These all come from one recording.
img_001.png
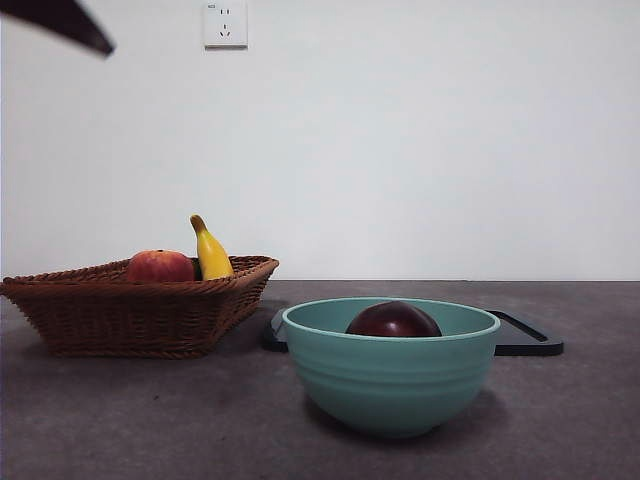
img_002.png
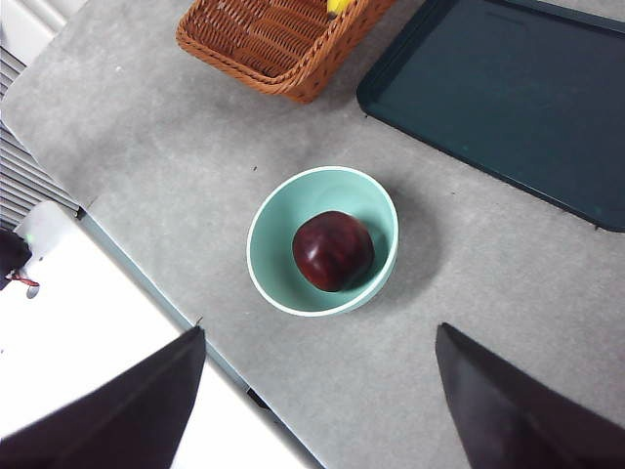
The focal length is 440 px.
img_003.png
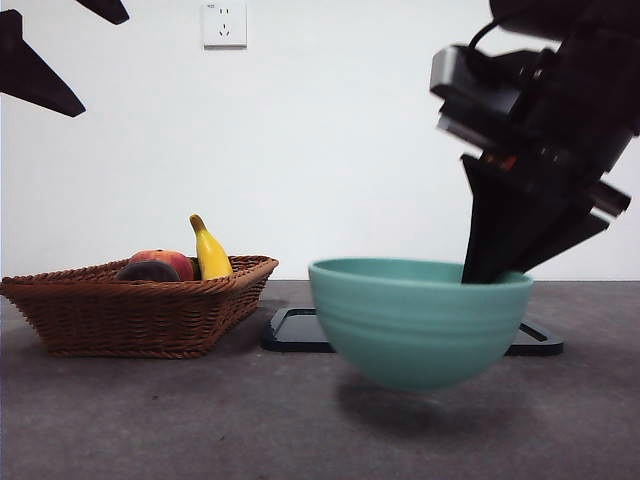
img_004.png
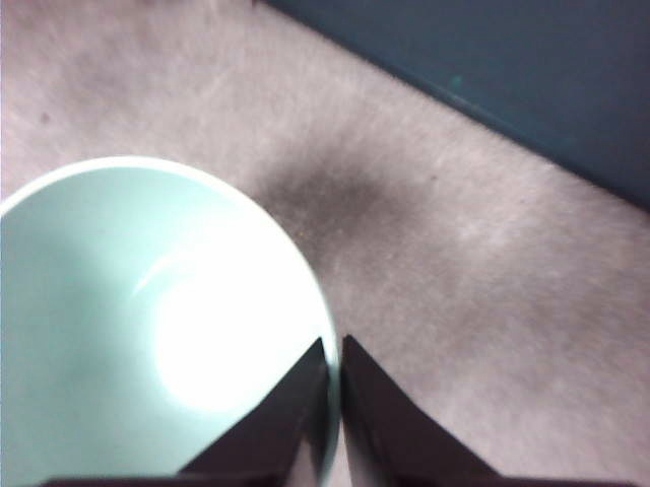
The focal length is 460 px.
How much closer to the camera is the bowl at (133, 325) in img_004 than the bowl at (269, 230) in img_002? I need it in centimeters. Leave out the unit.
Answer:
17.9
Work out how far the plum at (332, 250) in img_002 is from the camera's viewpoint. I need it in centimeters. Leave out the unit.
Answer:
31.6
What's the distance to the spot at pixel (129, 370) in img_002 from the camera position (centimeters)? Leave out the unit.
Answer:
9.6
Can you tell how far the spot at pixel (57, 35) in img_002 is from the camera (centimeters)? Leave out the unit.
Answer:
68.5
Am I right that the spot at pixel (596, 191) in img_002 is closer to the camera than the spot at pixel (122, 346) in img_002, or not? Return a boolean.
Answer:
True
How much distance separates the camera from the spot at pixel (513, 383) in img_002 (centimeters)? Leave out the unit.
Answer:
8.7
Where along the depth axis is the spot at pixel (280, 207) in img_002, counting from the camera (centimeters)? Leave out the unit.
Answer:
35.6
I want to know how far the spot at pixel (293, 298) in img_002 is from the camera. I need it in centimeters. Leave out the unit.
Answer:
34.0
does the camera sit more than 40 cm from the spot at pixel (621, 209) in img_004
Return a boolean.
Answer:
False
